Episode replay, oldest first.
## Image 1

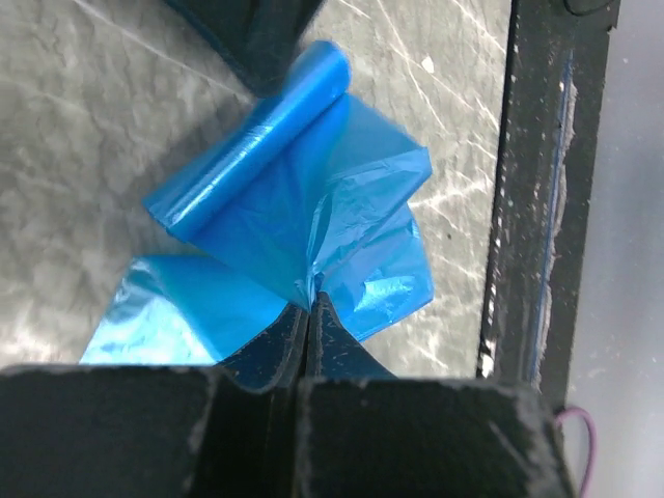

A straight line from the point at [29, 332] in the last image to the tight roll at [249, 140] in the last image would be 127 millimetres long.
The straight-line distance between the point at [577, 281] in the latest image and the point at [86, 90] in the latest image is 399 millimetres.
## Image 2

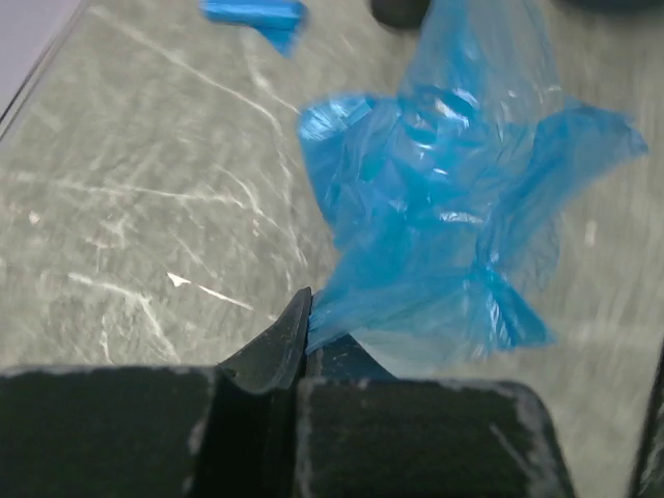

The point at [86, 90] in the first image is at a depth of 172 millimetres.
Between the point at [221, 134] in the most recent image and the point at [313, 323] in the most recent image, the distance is 379 millimetres.
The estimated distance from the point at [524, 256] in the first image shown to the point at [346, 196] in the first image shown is 231 millimetres.
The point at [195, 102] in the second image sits 456 millimetres from the camera.
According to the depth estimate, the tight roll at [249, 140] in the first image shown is 178 millimetres from the camera.
